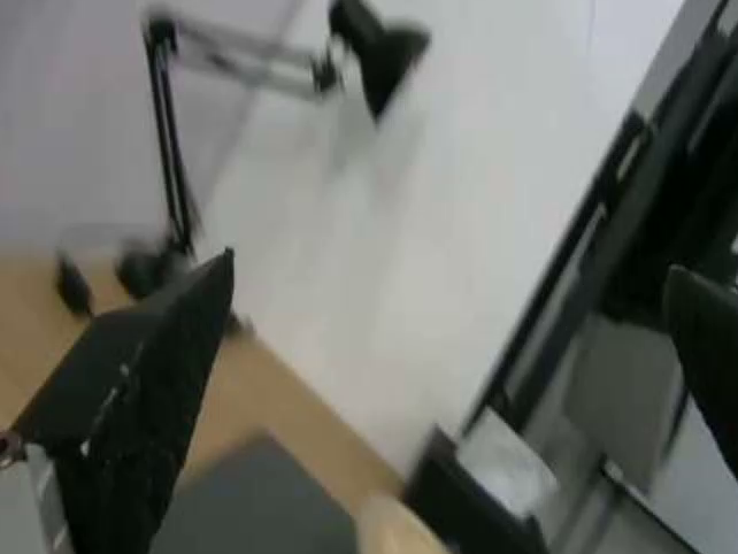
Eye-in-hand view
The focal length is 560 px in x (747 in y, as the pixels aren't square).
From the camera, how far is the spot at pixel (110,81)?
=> 98.8 centimeters.
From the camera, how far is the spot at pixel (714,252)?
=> 81.2 centimeters.
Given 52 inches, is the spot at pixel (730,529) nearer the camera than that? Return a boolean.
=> False
